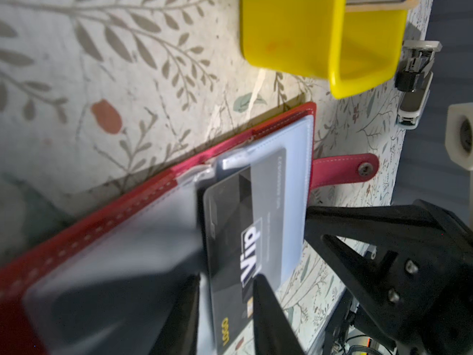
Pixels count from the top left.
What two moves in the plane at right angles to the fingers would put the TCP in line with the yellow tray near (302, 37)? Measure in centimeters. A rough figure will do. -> The move is 2 centimeters right and 8 centimeters up.
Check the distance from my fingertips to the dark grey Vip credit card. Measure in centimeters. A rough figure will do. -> 2 centimeters in a straight line.
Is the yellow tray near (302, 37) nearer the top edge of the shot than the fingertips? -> Yes.
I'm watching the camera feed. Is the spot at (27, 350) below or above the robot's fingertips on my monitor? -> The spot at (27, 350) appears below the robot's fingertips in the photo.
